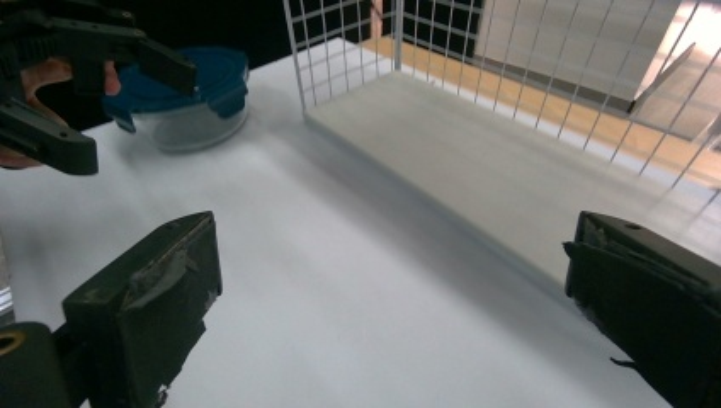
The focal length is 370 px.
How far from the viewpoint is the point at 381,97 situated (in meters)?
0.44

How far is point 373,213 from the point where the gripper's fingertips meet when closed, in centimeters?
21.5

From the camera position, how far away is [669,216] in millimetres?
284

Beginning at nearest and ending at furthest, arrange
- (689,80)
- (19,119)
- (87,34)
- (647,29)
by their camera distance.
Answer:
(19,119)
(87,34)
(647,29)
(689,80)

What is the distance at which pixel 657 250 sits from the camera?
0.07 meters

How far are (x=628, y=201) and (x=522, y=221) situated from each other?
0.09 m

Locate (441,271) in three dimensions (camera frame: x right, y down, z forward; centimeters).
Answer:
(6.3, 5.0, 28.1)

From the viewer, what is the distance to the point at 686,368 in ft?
0.21

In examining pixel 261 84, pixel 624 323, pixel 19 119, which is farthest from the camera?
pixel 261 84

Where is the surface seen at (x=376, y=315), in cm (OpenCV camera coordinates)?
(1.2, 7.7, 25.8)

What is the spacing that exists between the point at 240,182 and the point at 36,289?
180 mm

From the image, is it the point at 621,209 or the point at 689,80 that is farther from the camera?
the point at 689,80

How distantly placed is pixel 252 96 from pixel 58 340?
1.562 feet

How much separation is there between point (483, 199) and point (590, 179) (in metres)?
0.10

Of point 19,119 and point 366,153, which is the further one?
point 366,153

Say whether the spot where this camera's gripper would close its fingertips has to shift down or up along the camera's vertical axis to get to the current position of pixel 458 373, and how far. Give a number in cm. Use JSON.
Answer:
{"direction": "down", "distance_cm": 9.5}

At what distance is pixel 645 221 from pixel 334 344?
253mm

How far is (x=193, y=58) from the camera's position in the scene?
0.44 m

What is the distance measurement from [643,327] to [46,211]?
1.465 feet

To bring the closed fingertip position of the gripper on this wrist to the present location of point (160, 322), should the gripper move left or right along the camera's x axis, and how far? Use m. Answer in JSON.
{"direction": "left", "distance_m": 0.045}

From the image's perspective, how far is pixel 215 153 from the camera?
40.2cm

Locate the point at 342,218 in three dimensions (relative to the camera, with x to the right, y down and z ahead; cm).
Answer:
(-1.4, 1.2, 32.5)

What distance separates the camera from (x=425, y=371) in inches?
9.01

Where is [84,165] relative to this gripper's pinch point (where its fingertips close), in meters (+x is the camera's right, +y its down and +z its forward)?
(-0.135, -0.026, 0.056)

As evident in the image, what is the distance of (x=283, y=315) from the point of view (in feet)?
0.86

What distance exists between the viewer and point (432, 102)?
1.395ft

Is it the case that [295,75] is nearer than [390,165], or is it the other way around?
[390,165]
